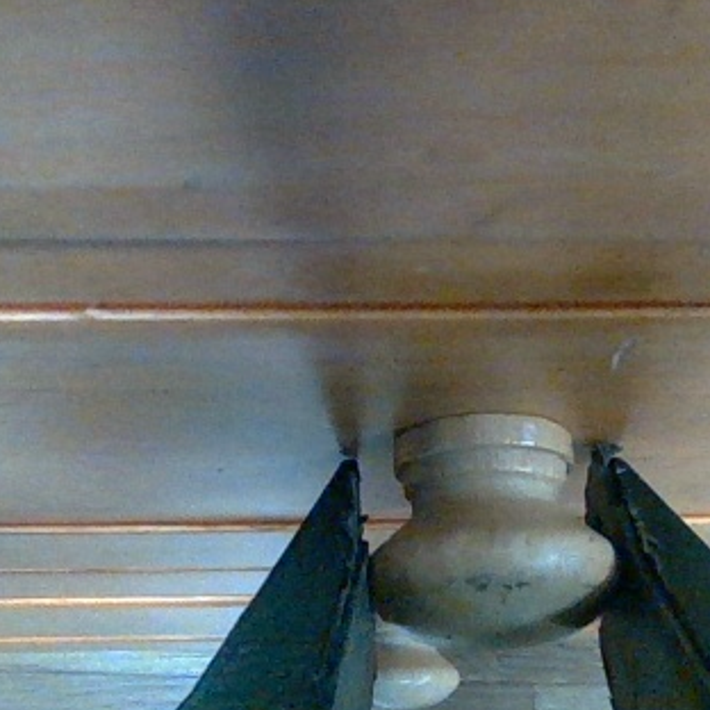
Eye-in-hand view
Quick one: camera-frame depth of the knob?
About 8 centimeters.
